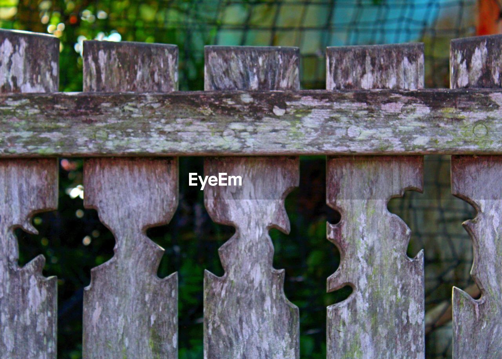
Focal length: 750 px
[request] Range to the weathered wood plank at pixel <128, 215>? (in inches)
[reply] 28.3 inches.
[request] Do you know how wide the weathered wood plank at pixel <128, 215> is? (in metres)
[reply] 0.081 metres.
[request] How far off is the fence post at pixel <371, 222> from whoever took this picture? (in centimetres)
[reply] 71.6 centimetres.
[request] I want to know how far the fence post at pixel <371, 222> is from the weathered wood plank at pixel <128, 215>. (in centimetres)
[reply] 23.2 centimetres.
